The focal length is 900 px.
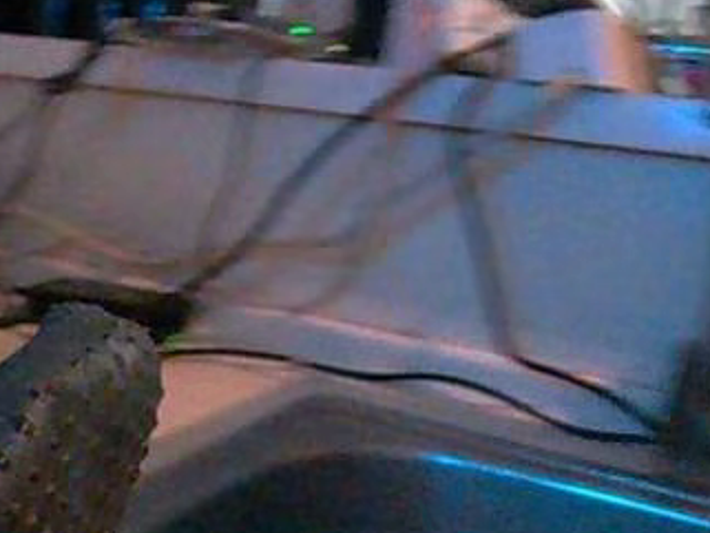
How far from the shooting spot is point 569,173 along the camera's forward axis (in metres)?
0.604

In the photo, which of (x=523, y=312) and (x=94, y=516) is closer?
(x=94, y=516)

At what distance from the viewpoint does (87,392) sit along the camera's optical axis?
83 millimetres

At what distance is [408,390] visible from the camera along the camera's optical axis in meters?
0.661

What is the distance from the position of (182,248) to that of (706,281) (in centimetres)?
41.6

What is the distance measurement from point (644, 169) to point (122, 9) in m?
0.508

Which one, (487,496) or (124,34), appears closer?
(487,496)

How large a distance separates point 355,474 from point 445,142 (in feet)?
0.785

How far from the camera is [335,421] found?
601 mm

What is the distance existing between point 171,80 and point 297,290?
0.199 m

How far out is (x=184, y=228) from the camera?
2.461ft

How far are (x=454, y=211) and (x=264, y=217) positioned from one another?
0.520 ft

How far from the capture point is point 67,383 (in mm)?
80

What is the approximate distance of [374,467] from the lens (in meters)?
0.567

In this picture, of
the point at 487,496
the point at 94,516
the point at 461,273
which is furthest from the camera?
the point at 461,273

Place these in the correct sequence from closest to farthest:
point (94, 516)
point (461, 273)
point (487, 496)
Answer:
point (94, 516) < point (487, 496) < point (461, 273)

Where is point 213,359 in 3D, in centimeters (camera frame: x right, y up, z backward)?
(-11.0, -7.3, -70.0)

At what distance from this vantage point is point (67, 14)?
34.07 inches

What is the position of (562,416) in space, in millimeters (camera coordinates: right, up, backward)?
(145, -105, -615)

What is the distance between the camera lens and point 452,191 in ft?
2.098

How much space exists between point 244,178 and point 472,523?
32.3 cm

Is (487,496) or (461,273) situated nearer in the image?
(487,496)

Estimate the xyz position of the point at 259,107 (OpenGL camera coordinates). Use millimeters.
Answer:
(-73, 123, -698)
